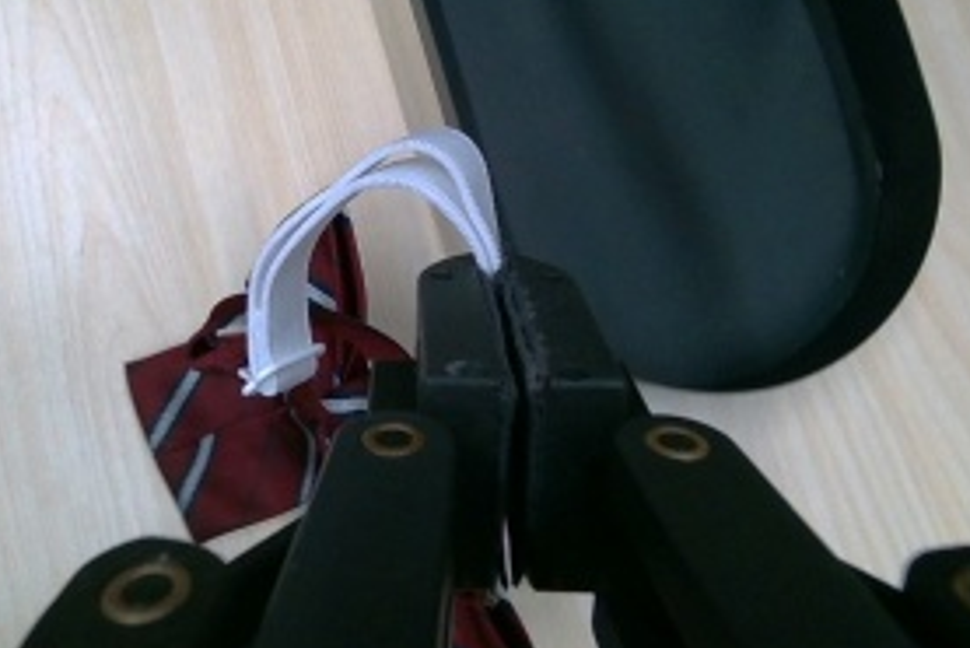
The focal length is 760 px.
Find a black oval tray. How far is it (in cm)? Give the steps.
Position in the image: (653, 68)
Edge pixels: (463, 122), (921, 88)
Apparent size = √((921 - 463)² + (122 - 88)²) = 459 px
Actual size ≈ 15.4 cm
Depth = focal length · actual size / apparent size = 760 · 15.4 / 459 = 25.5 cm
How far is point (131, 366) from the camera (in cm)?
25.5
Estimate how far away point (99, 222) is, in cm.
26.0
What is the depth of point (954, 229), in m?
0.28
